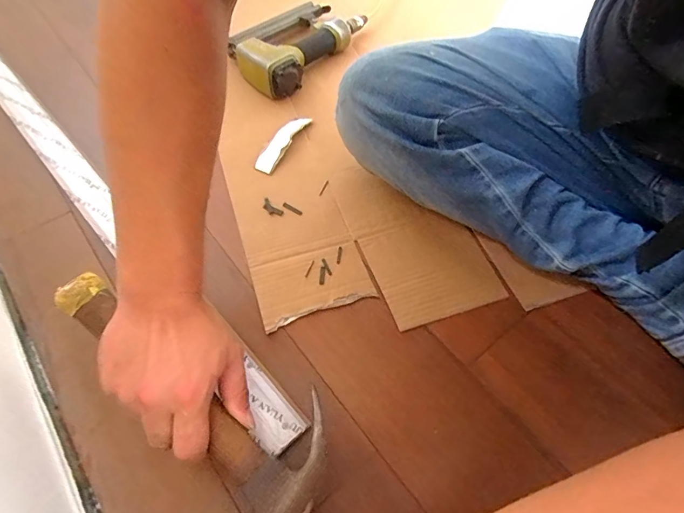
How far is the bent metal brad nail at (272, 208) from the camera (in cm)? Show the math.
Opposite edges: (263, 199), (282, 215)
True size ≈ 3.1 cm
Size in pixels = √((282 - 263)² + (215 - 199)²) = 25 px
Focal length ≈ 400 px
Depth = focal length × true size / size in pixels = 400 × 3.1 / 25 = 49.6 cm
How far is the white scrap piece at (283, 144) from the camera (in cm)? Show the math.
Opposite edges: (301, 118), (259, 171)
True size ≈ 9.8 cm
Size in pixels = √((301 - 259)² + (171 - 118)²) = 68 px
Depth = focal length × true size / size in pixels = 400 × 9.8 / 68 = 57.6 cm
